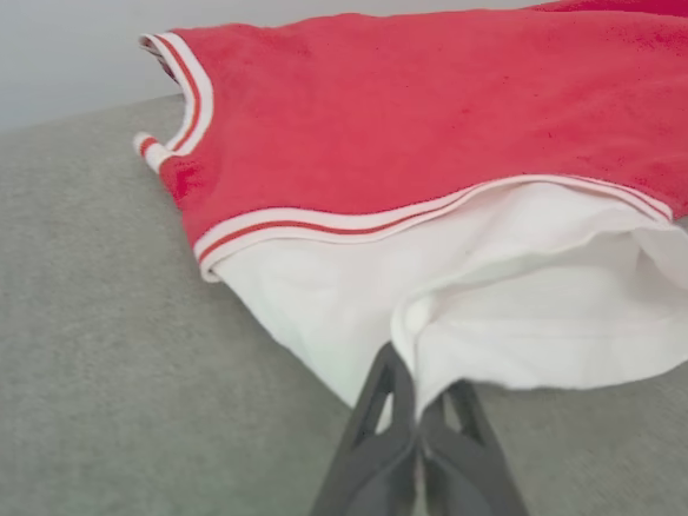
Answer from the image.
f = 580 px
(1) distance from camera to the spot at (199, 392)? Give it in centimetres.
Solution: around 18.2 cm
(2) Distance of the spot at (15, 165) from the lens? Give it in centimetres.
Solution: around 26.8 cm
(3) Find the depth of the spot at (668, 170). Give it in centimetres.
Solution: around 20.7 cm
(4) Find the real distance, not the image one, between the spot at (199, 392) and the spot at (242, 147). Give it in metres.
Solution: around 0.099 m
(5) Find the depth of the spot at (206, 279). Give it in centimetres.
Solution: around 20.4 cm
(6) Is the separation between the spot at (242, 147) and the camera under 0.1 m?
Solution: nope
